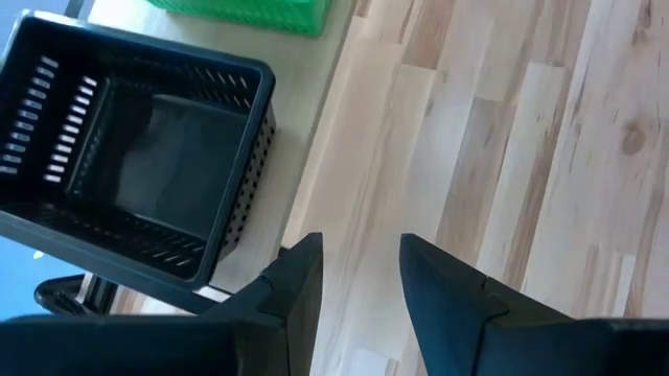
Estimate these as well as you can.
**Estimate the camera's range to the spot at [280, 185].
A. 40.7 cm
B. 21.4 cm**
B.

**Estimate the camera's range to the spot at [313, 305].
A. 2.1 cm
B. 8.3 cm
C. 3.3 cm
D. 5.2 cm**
B.

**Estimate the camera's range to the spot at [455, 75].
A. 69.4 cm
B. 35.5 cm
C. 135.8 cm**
B.

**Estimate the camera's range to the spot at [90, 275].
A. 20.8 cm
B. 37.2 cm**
B.

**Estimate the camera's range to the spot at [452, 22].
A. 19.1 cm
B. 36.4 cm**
B.

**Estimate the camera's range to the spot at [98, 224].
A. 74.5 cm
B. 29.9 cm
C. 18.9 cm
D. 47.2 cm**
C.

